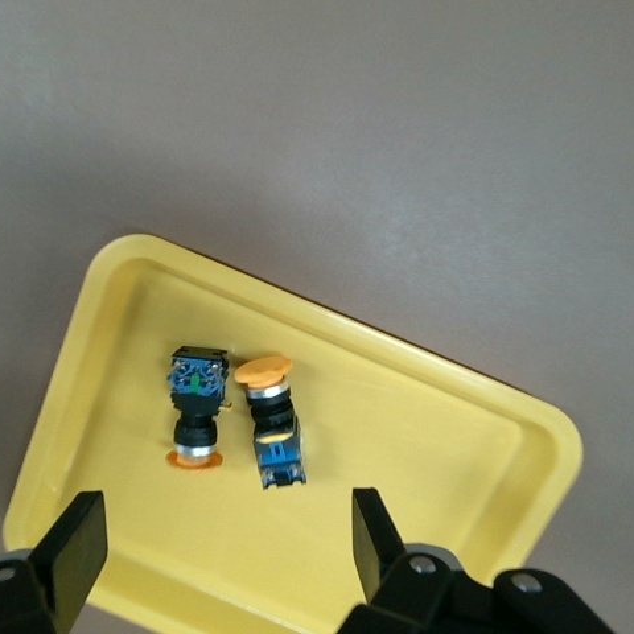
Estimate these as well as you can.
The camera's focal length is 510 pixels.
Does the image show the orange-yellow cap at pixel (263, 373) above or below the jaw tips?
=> above
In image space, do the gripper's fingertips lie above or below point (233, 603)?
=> above
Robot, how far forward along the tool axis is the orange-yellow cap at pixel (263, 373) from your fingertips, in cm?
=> approximately 15.2cm
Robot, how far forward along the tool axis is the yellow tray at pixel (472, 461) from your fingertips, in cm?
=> approximately 17.9cm
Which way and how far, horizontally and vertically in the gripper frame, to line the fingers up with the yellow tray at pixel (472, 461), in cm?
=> right 15.7cm / down 5.9cm
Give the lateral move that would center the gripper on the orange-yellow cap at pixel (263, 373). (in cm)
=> right 1.3cm
